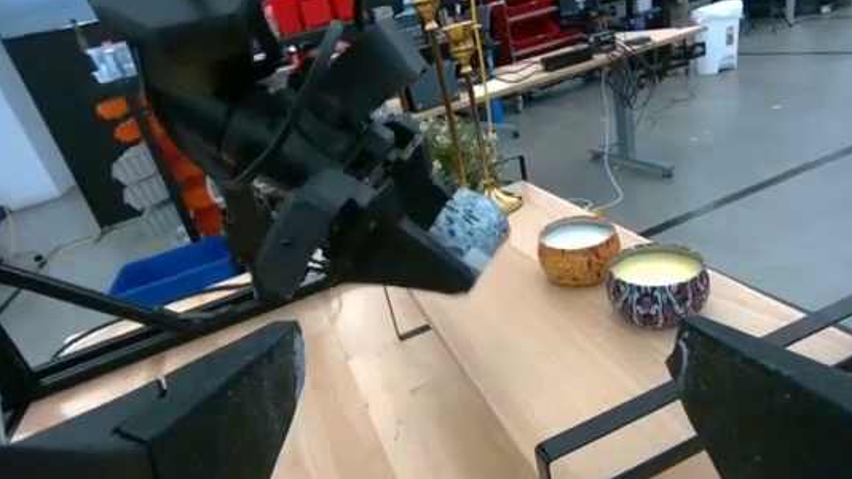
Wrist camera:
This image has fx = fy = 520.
From the fingertips, the distance to the candle at column 646, row 269 comes to 256 mm.
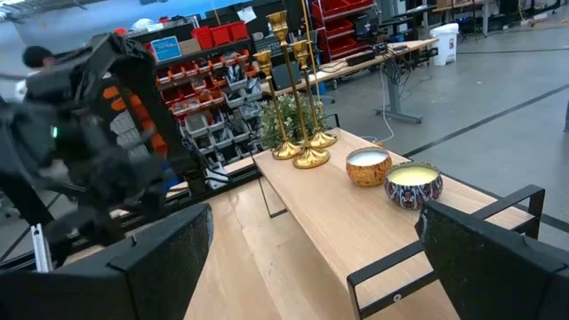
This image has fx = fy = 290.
From the fingertips, the distance to the candle at column 410, row 176 comes to 256 mm.
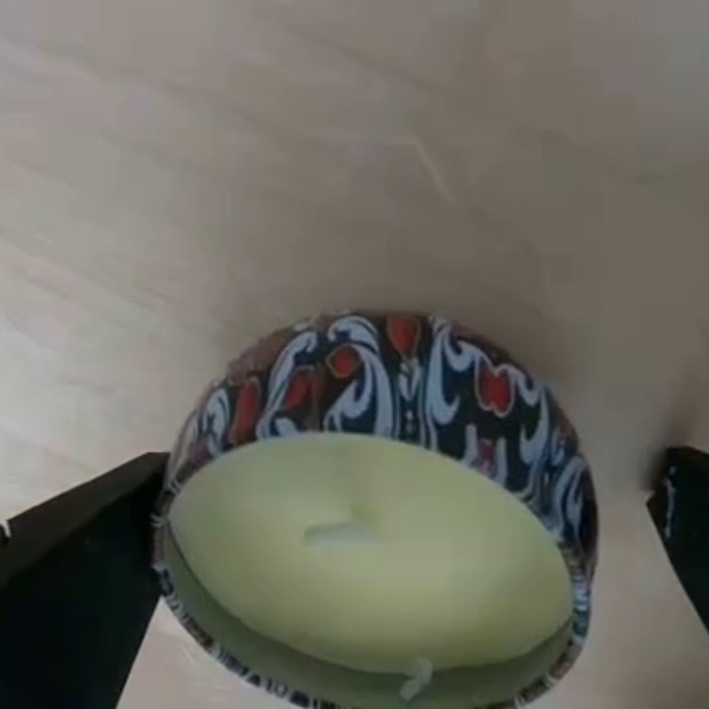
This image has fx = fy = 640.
From the fingertips, the distance to the short round whitish candle at column 376, row 510 comes to 25 mm.
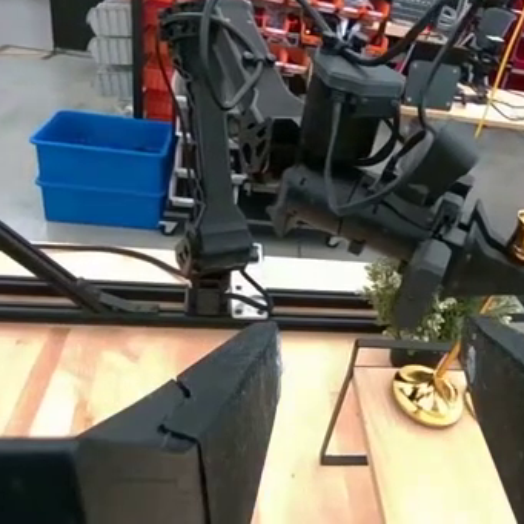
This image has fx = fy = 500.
From the fingertips, the distance to the gold candlestick at column 427, row 394 comes to 373 mm.
